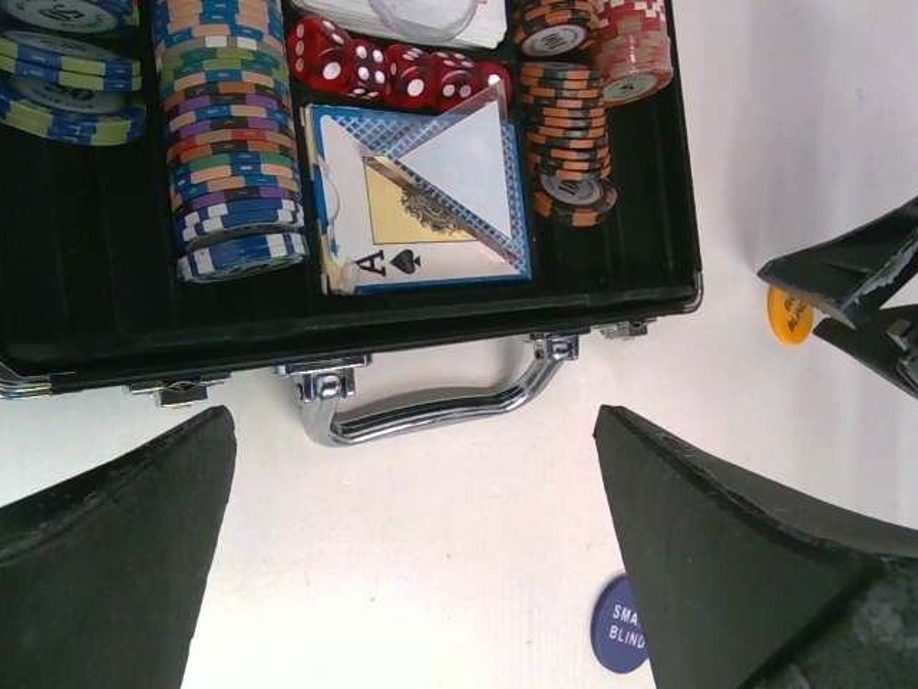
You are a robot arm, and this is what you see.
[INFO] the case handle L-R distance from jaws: 3.1 cm to the left.
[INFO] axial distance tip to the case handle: 4.1 cm.
